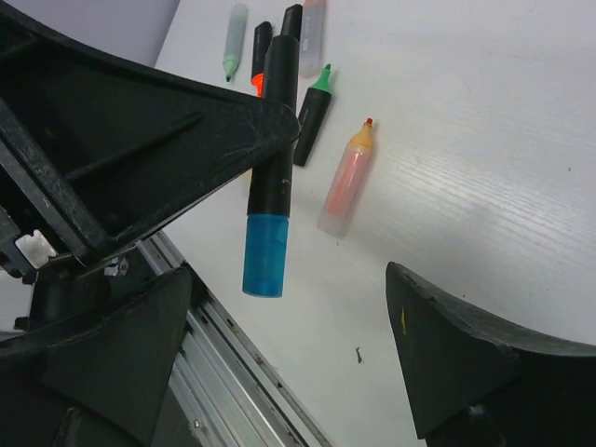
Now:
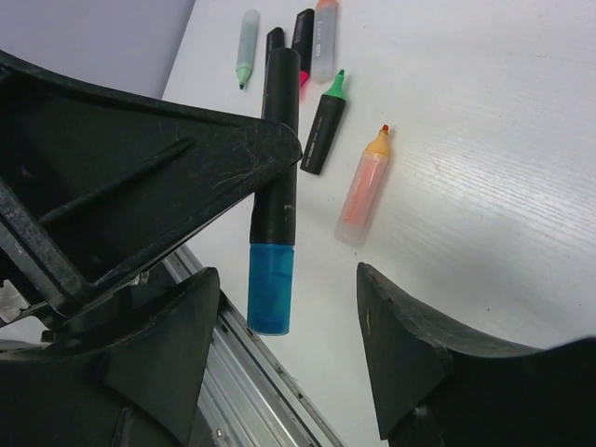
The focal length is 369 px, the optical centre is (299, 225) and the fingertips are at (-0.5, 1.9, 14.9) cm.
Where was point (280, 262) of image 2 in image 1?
[276, 231]
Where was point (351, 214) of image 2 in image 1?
[334, 204]
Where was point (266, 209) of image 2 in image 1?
[265, 183]
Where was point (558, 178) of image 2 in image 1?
[530, 171]
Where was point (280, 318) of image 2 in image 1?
[275, 282]
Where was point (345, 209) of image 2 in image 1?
[329, 200]
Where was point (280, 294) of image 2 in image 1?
[275, 261]
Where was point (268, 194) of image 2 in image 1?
[267, 169]
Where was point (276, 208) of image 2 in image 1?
[274, 182]
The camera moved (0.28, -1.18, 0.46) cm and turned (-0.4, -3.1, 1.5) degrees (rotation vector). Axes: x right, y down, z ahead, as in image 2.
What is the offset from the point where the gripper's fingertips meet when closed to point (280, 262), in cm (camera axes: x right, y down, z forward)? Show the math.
Match in image 1: (276, 231)
Lens distortion: small
Corrected for the turn = (276, 231) rotated by (0.4, 3.1, -1.5) degrees = (296, 229)
Parallax in y = 229 − 262 = -33 px
Pixels from centre = 229 − 225 = 4 px
Depth = (focal length × move down − pixels from centre × move ahead) ÷ parallax = (369 × (-1.18) − 4 × 0.46) ÷ (-33) = (-435.42 − 1.84) ÷ (-33) = -437.26 ÷ (-33) = 13.3 cm
Right of the camera = (x − centre x) × depth ÷ focal length = (280 − 299) × 13.3 ÷ 369 = -0.7 cm
Down from the camera = (y − centre y) × depth ÷ focal length = (262 − 225) × 13.3 ÷ 369 = 1.3 cm
Offset = (right, down, depth) − fingertips = (-0.7, 1.3, 13.3) − (-0.5, 1.9, 14.9) = (-0.2, -0.6, -1.6) cm
Between the fingers? maybe
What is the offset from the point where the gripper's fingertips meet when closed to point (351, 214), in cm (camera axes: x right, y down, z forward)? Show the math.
Match in image 1: (334, 204)
Lens distortion: small
Corrected for the turn = (334, 204) rotated by (0.4, 3.1, -1.5) degrees = (354, 200)
Parallax in y = 200 − 214 = -14 px
Pixels from centre = 200 − 225 = -25 px
Depth = (focal length × move down − pixels from centre × move ahead) ÷ parallax = (369 × (-1.18) − (-25) × 0.46) ÷ (-14) = (-435.42 − (-11.5)) ÷ (-14) = -423.92 ÷ (-14) = 30.3 cm
Right of the camera = (x − centre x) × depth ÷ focal length = (351 − 299) × 30.3 ÷ 369 = 4.3 cm
Down from the camera = (y − centre y) × depth ÷ focal length = (214 − 225) × 30.3 ÷ 369 = -0.9 cm
Offset = (right, down, depth) − fingertips = (4.3, -0.9, 30.3) − (-0.5, 1.9, 14.9) = (4.8, -2.8, 15.4) cm
Between the fingers? no
